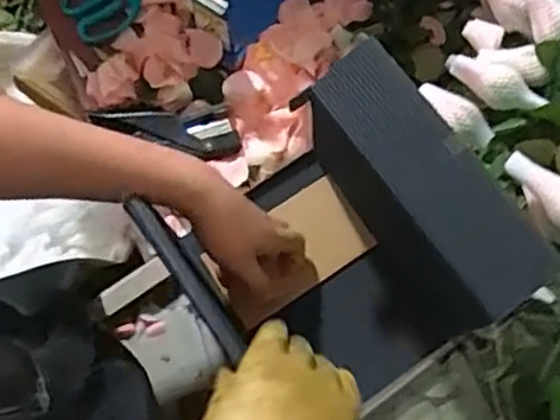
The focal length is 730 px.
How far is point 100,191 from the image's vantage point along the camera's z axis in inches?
20.98

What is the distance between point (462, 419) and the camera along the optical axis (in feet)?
2.110

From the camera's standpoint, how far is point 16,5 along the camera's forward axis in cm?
167.1

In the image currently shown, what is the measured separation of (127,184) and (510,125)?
1.011ft

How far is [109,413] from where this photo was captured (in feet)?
1.620

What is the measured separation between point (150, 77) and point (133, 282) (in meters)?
0.199

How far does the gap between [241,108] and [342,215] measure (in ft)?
0.492

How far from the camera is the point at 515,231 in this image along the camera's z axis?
578 mm

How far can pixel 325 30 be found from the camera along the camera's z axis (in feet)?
2.385

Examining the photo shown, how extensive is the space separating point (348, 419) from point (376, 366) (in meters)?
0.152

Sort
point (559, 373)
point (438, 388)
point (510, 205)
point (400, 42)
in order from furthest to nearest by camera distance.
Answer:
point (400, 42)
point (438, 388)
point (510, 205)
point (559, 373)

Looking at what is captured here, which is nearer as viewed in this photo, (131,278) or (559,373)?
(559,373)

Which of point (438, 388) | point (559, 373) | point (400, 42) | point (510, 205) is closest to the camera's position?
point (559, 373)

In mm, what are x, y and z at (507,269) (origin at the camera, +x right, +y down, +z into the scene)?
(183, 48, 583)

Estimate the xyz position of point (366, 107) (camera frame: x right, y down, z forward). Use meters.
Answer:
(0.068, -0.081, 0.561)

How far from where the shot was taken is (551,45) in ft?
1.875

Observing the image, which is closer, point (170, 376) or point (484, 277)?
point (484, 277)

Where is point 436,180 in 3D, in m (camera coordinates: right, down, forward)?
(0.127, -0.024, 0.583)

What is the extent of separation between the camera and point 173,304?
2.245 ft

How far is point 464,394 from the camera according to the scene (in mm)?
644

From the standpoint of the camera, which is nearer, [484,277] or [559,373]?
[559,373]

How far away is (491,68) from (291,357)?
288mm

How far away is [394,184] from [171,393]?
0.888 feet
